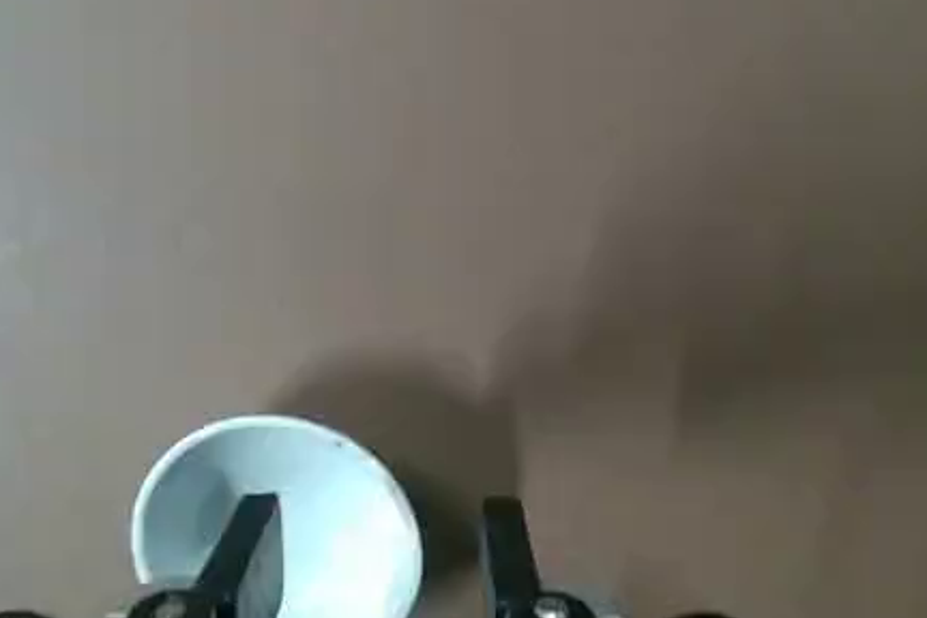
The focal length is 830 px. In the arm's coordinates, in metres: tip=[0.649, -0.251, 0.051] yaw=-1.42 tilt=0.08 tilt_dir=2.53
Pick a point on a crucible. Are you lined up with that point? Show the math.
Crucible: pixel (346, 554)
Where the gripper would land: (397, 474)
Gap right in the picture ≈ -0.012 m
Gap up in the picture ≈ -0.021 m
Picture right, in the arm's axes = (cos(yaw), sin(yaw)) = (cos(-1.42), sin(-1.42)) = (0.150, -0.989)
Picture up, in the arm's axes = (-sin(yaw), cos(yaw)) = (0.989, 0.150)
Move = gap right × picture right + gap up × picture up = -0.012 × (0.150, -0.989) + (-0.021) × (0.989, 0.150) = (-0.023, 0.009) m
Target = tip + move = (0.649, -0.251) + (-0.023, 0.009) = (0.626, -0.242) m
Length of the move = √((-0.023)² + 0.009²) = 0.025 m
Lined up (within 0.02 m)? 0.025 ≥ 0.02, so no
